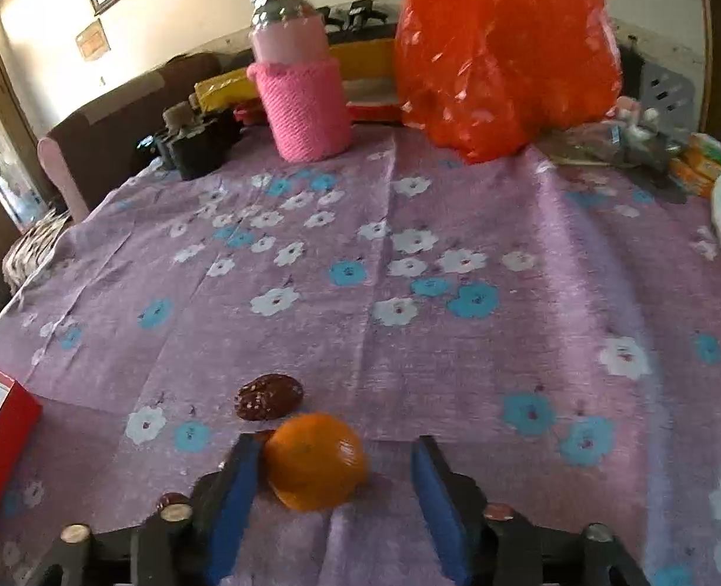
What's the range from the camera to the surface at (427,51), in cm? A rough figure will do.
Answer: 26 centimetres
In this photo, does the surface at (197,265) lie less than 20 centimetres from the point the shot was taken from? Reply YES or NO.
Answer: NO
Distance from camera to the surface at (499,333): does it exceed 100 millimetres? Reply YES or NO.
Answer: YES
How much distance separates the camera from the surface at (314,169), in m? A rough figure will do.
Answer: 0.31 metres
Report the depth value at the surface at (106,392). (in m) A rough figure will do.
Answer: 0.17 metres
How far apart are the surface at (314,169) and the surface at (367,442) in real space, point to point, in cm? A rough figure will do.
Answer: 25 centimetres
